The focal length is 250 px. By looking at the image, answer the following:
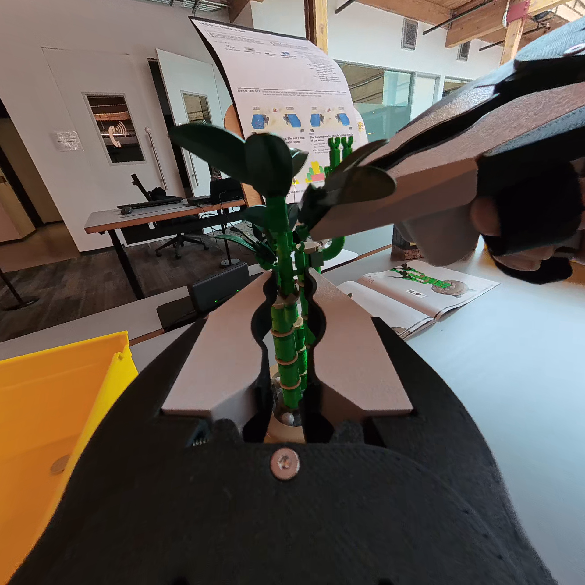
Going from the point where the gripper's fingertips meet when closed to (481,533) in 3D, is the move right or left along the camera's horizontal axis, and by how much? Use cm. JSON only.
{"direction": "right", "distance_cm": 3.2}

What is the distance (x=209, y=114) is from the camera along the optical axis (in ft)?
12.735

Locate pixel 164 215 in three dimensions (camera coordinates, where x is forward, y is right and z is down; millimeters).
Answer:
(1420, -743, -447)

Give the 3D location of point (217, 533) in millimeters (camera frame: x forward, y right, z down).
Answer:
(41, -13, 41)

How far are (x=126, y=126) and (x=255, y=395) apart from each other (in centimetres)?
473.6

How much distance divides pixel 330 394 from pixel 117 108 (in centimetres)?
477.7

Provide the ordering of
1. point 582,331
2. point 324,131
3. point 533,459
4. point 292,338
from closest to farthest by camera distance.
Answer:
point 292,338
point 533,459
point 582,331
point 324,131

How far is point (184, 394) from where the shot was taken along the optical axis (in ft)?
0.222

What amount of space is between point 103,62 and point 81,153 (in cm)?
116.0

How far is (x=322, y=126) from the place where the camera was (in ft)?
1.707

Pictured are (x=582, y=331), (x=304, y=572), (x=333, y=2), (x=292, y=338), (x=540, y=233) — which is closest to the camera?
(x=304, y=572)

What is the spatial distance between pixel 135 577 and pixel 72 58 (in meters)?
4.897

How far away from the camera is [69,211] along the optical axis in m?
3.426

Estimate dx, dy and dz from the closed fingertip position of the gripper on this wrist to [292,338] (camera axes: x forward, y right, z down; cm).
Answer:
(2.3, 0.1, 4.7)

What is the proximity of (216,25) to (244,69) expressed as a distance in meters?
0.150

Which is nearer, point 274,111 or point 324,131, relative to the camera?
point 274,111

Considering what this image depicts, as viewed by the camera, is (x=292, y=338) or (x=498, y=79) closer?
(x=498, y=79)

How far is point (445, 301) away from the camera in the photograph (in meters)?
0.414

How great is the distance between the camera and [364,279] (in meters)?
0.503

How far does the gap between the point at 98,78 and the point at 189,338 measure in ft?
15.761

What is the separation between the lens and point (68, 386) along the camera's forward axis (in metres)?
0.241

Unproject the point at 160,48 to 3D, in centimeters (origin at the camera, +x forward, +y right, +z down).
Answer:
(334.3, -180.3, -331.8)

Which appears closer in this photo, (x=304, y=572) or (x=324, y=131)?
(x=304, y=572)

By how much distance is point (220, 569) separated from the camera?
1.50 inches

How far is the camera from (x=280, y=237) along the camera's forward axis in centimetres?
11.6

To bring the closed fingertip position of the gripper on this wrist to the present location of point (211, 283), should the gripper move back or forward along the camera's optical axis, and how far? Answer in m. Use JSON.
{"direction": "forward", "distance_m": 0.309}

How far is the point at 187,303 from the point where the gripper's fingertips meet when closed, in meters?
0.412
